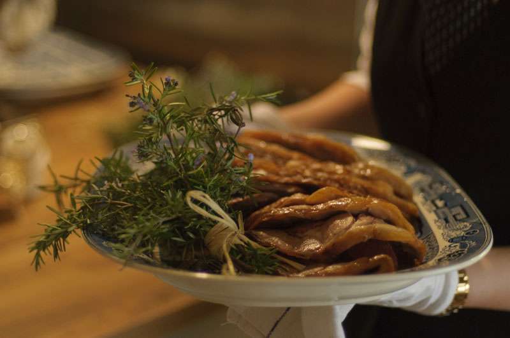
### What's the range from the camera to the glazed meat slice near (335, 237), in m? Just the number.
0.763

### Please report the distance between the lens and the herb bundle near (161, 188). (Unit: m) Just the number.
0.798

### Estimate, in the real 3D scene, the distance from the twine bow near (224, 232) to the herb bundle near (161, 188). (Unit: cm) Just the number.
8.1

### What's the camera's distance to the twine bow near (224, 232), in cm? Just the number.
76.2

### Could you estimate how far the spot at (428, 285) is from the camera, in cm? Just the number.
85.9

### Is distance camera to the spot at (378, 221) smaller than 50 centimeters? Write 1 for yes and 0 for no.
0

